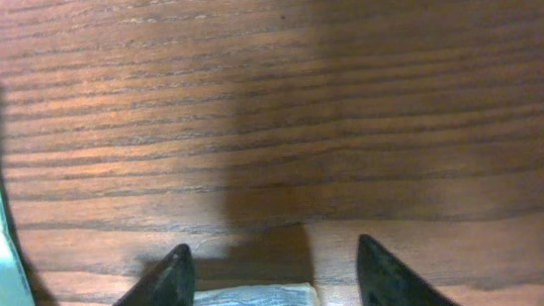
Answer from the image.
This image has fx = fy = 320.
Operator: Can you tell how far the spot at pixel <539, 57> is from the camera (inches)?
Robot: about 4.8 in
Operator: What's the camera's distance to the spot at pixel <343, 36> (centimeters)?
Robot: about 12.4 cm
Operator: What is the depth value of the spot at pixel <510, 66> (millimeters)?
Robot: about 121 mm
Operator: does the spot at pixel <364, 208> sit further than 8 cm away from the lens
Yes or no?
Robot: yes
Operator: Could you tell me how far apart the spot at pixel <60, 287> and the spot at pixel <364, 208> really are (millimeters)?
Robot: about 126 mm
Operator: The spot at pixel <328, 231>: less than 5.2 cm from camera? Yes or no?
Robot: no
